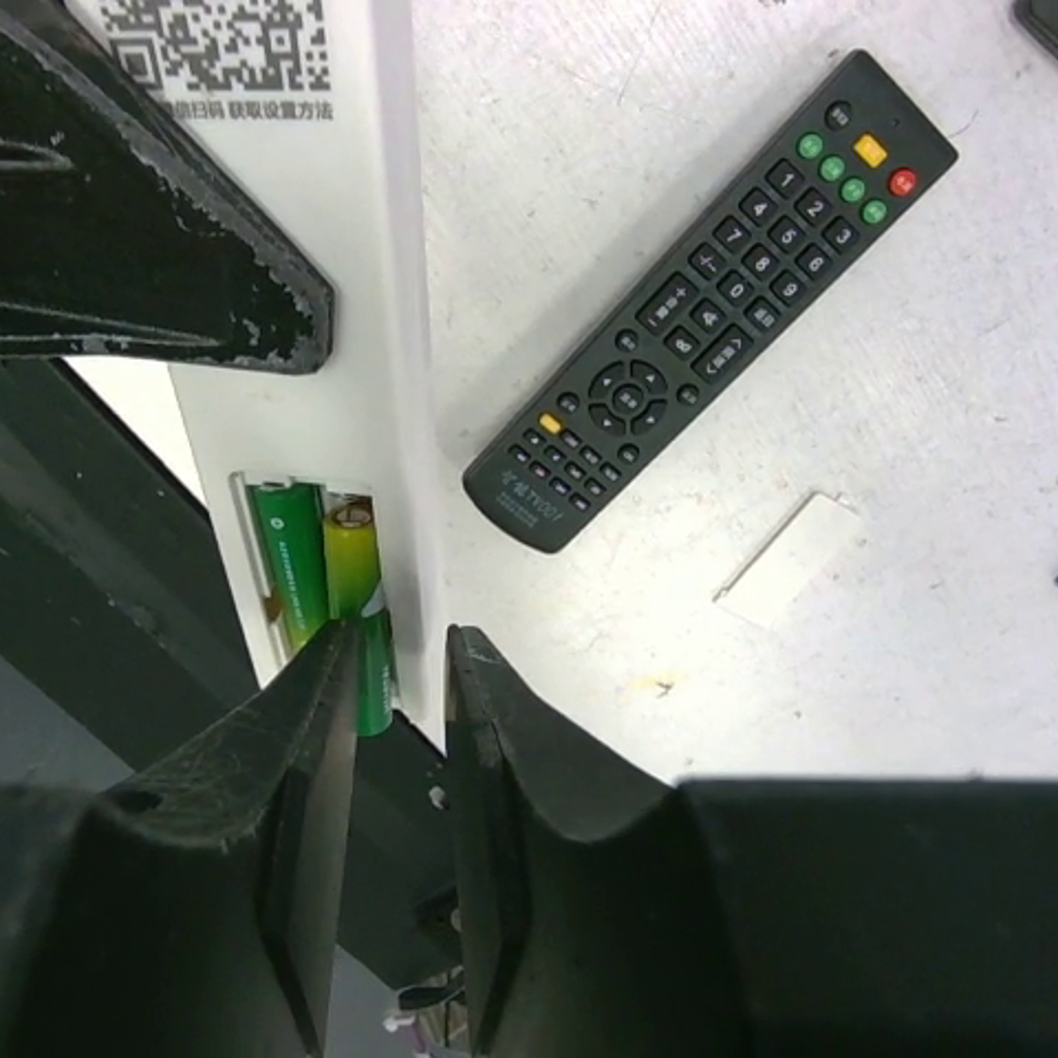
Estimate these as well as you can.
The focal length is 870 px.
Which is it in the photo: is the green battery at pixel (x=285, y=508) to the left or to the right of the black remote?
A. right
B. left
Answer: B.
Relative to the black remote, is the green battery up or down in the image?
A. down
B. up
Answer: A.
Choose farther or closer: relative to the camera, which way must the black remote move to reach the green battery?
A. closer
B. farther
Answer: A.
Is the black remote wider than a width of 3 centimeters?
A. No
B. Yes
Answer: B.
